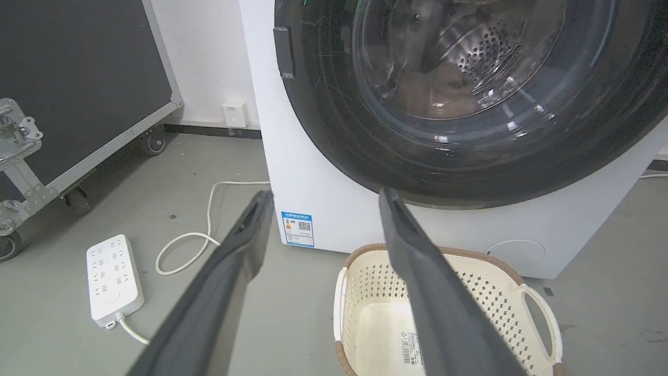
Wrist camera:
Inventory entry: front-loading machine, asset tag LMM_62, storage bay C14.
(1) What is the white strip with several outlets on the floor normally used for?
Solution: Powering several electrical devices
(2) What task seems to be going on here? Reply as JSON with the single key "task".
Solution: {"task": "doing laundry"}
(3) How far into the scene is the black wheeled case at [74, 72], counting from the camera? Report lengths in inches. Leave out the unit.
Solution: 26.0
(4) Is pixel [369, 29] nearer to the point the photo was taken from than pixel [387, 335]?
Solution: yes
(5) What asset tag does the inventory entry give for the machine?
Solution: LMM_62
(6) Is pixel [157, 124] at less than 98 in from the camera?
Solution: yes
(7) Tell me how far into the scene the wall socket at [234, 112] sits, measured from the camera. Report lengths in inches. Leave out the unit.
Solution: 42.1
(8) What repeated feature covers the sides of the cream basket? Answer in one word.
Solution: Holes
